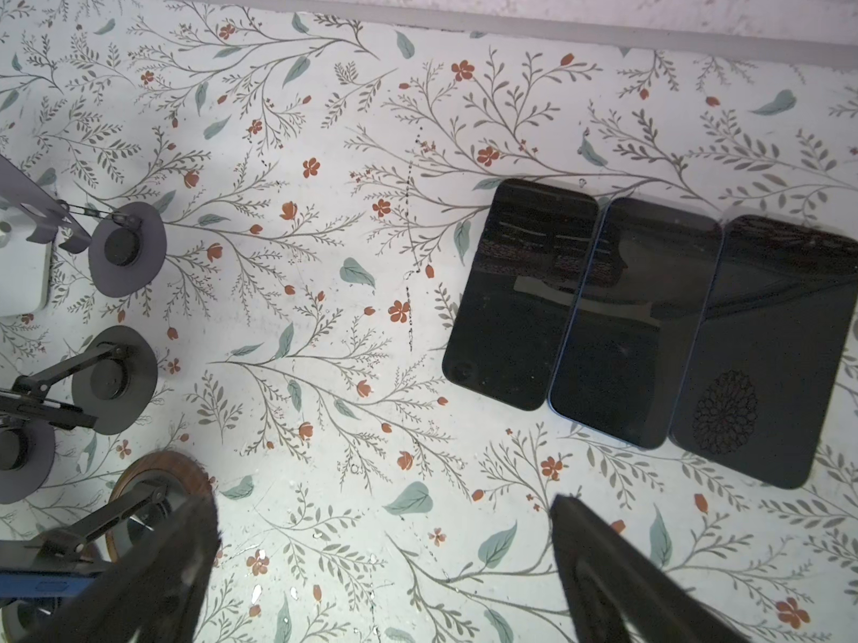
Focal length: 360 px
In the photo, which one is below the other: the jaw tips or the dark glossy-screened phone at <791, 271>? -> In the photo, the jaw tips are below the dark glossy-screened phone at <791, 271>.
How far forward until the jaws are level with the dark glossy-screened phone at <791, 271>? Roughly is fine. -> 15 cm.
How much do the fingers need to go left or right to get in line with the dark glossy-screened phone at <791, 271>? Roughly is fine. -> Roughly 25 cm to the right for the dark glossy-screened phone at <791, 271>.
